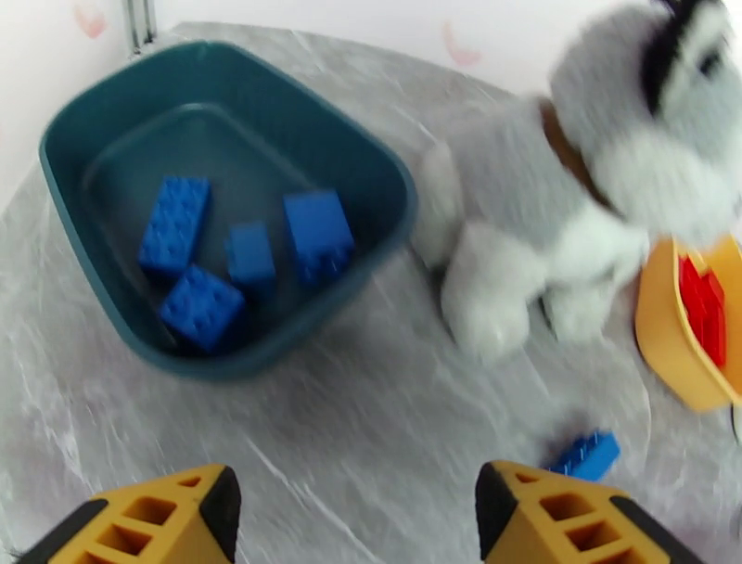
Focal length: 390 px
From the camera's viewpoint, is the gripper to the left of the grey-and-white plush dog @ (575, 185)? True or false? True.
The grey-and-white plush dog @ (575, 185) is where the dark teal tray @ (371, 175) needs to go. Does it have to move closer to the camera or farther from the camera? Closer.
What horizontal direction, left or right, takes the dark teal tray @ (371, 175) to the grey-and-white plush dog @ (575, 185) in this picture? Right.
